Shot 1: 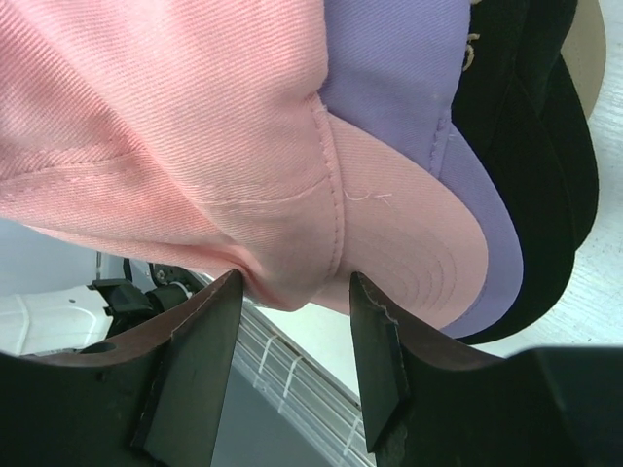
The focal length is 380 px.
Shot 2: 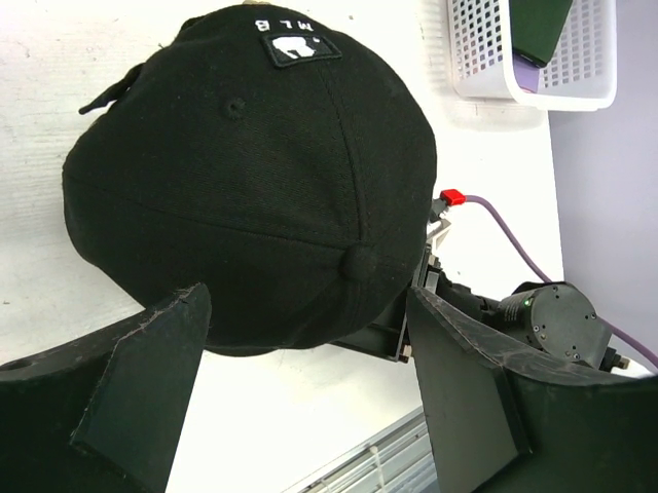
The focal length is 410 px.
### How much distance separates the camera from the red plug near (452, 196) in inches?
15.0 in

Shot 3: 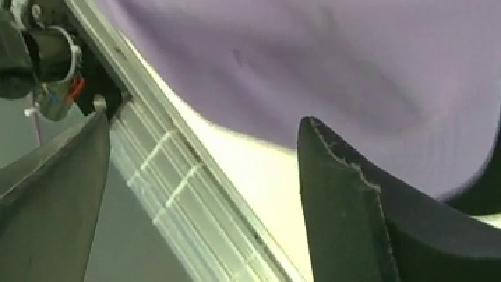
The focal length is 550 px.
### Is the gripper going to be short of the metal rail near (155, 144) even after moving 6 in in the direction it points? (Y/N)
Y

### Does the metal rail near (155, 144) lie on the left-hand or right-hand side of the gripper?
left

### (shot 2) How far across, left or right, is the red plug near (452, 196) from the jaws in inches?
right by 5.0 in

